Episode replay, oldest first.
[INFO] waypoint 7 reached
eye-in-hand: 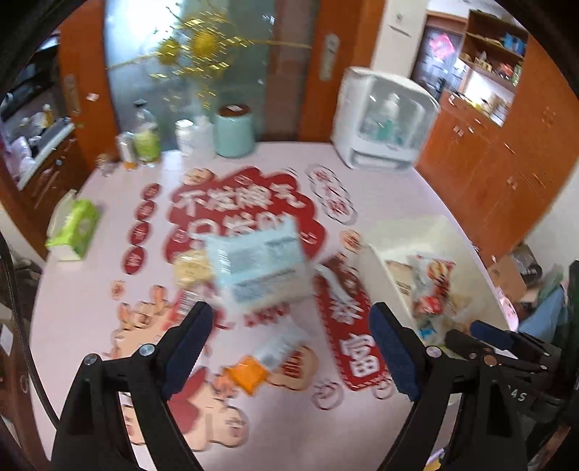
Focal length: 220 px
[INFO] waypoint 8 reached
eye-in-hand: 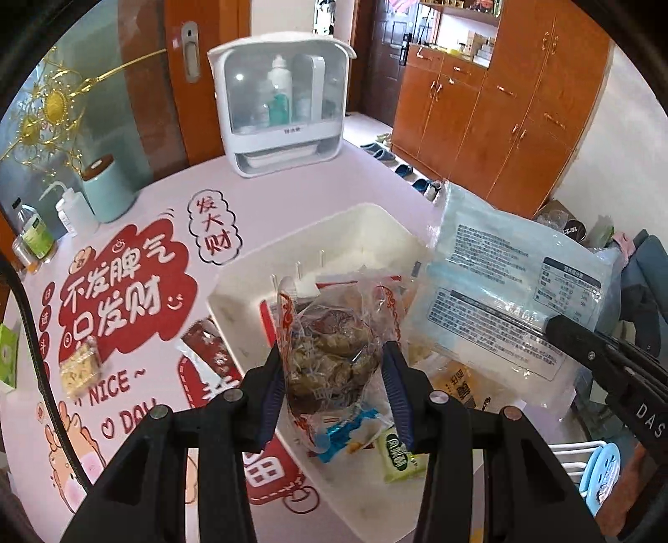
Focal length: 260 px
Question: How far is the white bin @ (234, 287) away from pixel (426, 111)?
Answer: The segment joining the white bin @ (234, 287) and pixel (426, 111) has a length of 76.9 inches.

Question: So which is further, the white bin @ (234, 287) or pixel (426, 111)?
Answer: In terms of distance to the camera, between the white bin @ (234, 287) and pixel (426, 111) the larger belongs to pixel (426, 111).

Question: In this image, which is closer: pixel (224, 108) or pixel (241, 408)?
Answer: Measured from the camera, the closer of pixel (224, 108) and pixel (241, 408) is pixel (241, 408).

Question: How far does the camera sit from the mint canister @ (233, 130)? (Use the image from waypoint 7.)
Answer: As far as I can tell, the mint canister @ (233, 130) is 19.8 inches from the camera.

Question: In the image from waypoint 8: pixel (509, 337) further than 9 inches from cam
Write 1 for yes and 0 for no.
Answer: 0

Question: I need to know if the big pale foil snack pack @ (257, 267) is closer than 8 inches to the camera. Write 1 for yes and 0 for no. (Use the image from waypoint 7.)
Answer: 0

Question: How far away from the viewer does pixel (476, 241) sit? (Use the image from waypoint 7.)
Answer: The distance from the camera to pixel (476, 241) comes out to 54.5 inches.

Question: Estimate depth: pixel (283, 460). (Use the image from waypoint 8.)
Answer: The photo places pixel (283, 460) at a depth of 8.9 inches.

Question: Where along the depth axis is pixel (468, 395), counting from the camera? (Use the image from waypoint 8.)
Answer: Pixel (468, 395) appears at a camera distance of 8.8 inches.

